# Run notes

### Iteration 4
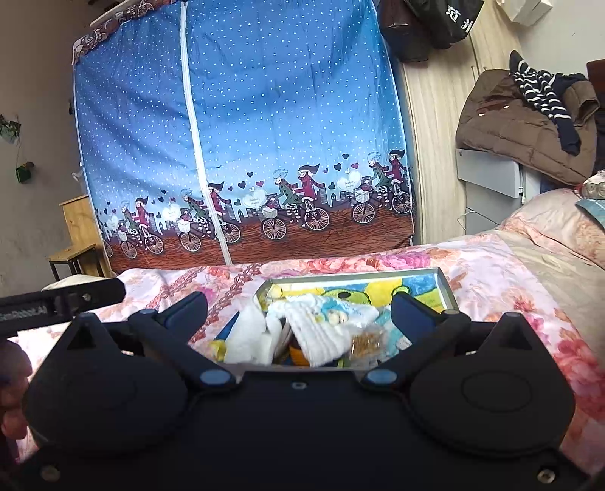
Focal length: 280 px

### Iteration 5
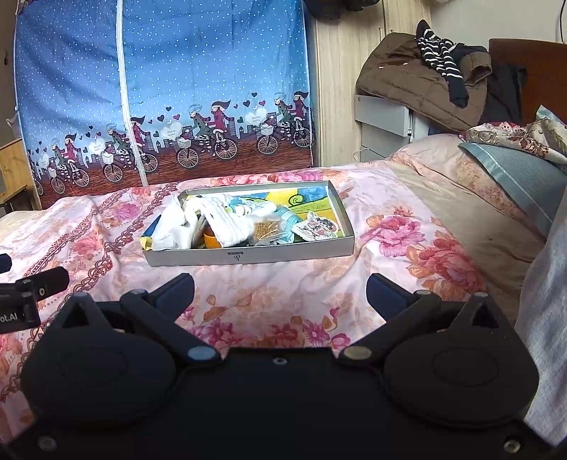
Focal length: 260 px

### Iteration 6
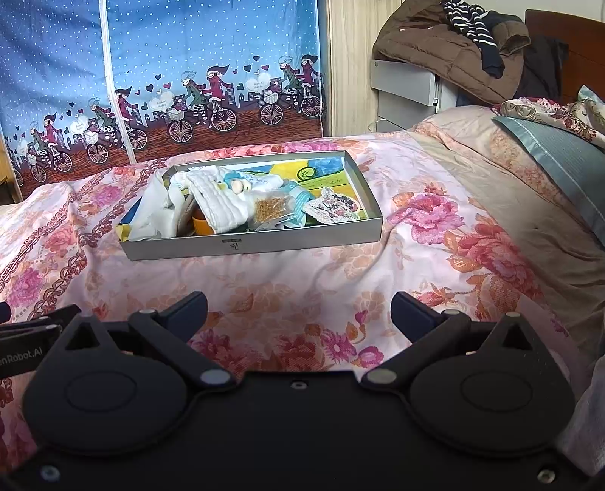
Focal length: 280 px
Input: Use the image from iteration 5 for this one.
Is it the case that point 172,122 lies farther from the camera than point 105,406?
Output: Yes
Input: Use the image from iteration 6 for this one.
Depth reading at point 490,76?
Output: Approximately 577 mm
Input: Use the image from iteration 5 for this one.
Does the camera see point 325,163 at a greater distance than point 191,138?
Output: Yes
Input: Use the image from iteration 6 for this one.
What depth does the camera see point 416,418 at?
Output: Approximately 46 mm
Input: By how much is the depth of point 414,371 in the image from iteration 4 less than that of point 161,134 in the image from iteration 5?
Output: 861 mm
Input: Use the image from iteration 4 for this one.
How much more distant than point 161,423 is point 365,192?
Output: Approximately 997 mm
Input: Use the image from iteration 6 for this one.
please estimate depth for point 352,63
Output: Approximately 920 mm
